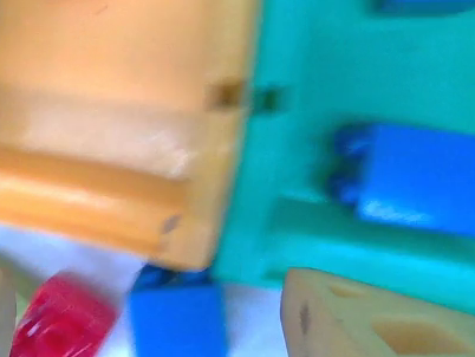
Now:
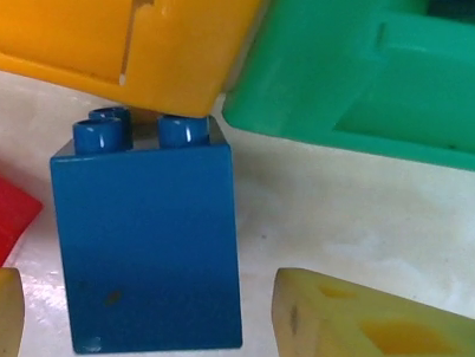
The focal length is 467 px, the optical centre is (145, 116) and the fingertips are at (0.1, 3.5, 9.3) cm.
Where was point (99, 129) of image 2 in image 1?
[150, 273]
